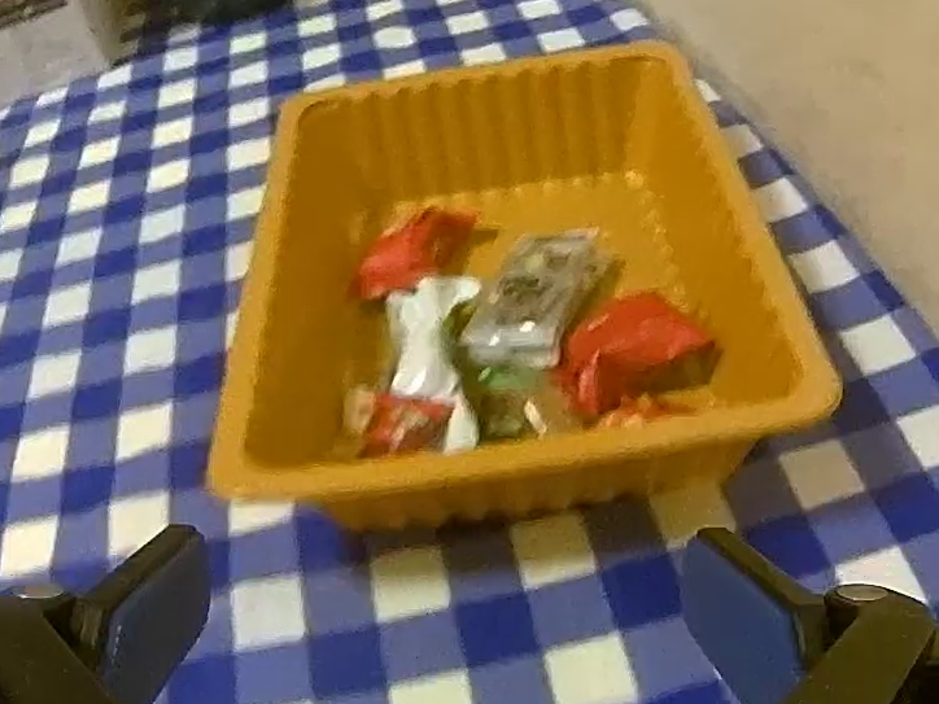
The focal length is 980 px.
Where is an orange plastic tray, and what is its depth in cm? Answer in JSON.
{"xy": [611, 141], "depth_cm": 51.5}
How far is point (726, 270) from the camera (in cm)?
38.9
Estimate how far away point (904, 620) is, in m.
0.084
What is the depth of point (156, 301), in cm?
50.8
